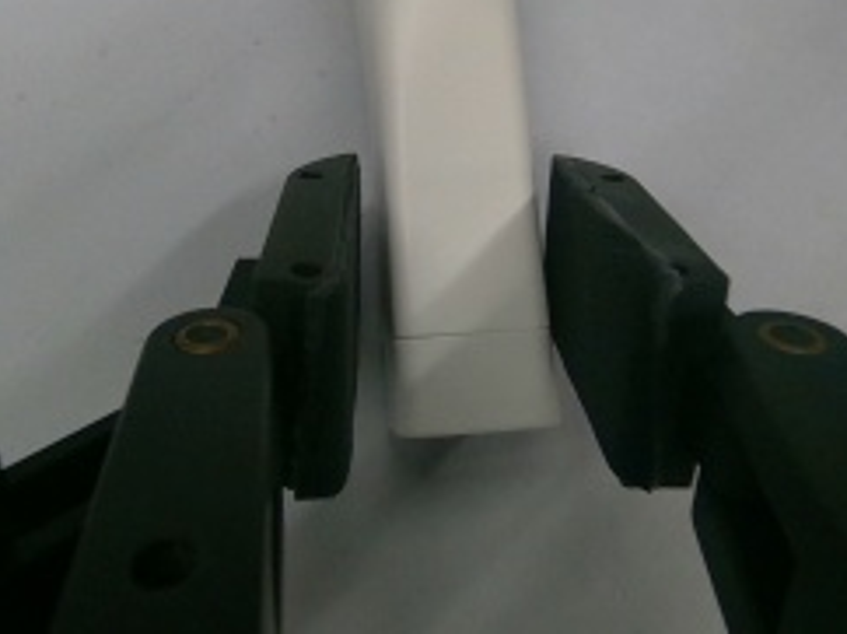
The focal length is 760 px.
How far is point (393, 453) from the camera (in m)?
0.11
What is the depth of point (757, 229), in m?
0.12
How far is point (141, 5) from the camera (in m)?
0.12
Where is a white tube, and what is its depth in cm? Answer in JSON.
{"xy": [456, 127], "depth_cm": 8.7}
